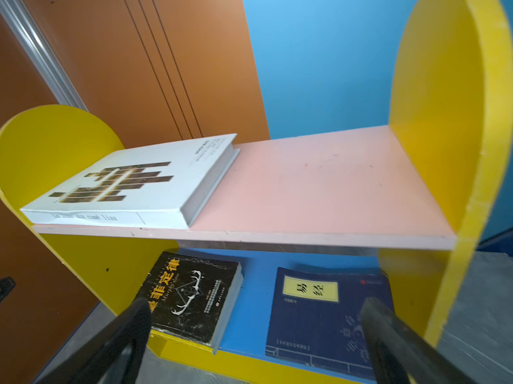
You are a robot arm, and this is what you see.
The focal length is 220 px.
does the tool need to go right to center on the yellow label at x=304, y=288 Yes
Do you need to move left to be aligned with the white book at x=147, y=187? Yes
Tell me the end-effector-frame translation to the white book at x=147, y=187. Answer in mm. left by 126, then down by 31, then forward by 172
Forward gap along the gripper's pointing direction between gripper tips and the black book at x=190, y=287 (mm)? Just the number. 251
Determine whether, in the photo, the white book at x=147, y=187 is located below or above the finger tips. Above
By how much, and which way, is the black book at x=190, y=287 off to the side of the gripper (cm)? left by 13.0
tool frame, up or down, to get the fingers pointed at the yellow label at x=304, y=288 down
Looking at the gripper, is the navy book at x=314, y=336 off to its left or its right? right
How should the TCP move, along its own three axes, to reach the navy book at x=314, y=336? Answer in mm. right by 95, then down by 257, then forward by 136
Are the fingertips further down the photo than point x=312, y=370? No
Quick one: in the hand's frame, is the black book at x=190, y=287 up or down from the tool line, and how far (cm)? down by 28.9
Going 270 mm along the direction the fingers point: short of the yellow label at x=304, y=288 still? No
